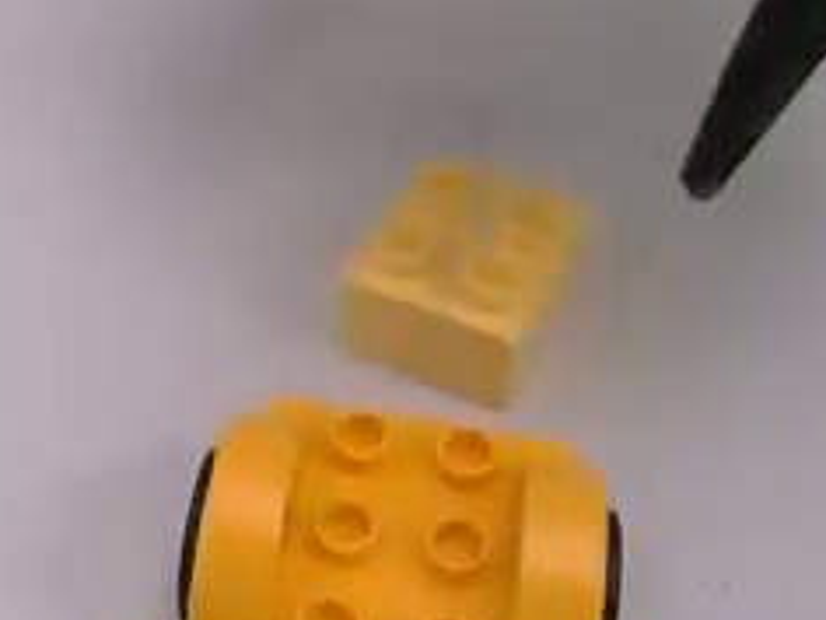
Width across the block, please.
[1] 0.034 m [2] 0.019 m
[1] 0.034 m
